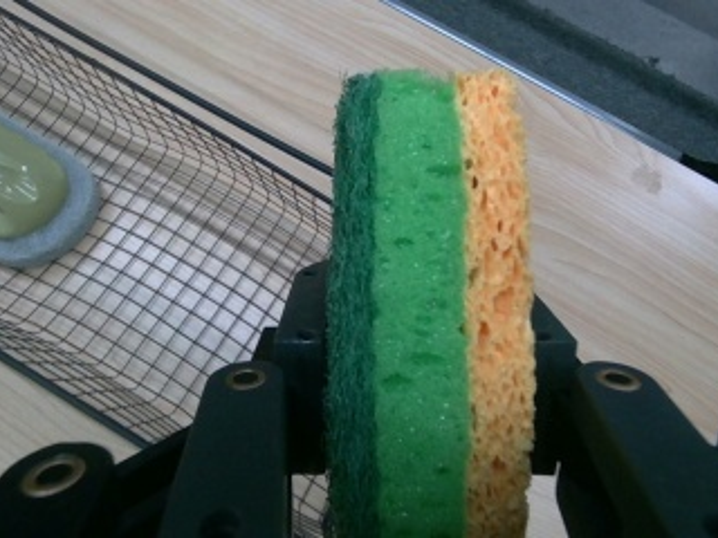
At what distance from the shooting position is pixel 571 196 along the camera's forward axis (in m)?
0.36

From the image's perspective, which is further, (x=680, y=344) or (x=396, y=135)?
(x=680, y=344)

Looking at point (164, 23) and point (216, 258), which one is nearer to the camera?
point (216, 258)

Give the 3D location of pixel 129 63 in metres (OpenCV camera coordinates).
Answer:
(-0.158, -0.141, 0.335)

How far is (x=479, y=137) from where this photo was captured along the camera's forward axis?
6.6cm

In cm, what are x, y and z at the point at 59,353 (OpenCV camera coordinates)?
(-17.6, 5.0, 28.7)

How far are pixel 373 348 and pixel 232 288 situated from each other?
0.868 feet

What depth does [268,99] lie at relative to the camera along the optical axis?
0.36 m

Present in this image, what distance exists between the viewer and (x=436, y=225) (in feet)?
0.21

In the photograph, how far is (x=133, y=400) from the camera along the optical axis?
283 millimetres

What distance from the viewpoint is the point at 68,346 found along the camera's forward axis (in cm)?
28.9

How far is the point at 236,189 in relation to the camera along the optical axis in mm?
335

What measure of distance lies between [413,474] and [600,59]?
146.9 centimetres

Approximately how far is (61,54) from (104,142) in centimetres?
8.2

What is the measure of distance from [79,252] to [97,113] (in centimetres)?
10.4

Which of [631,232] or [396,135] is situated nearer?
[396,135]

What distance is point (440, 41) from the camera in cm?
40.2
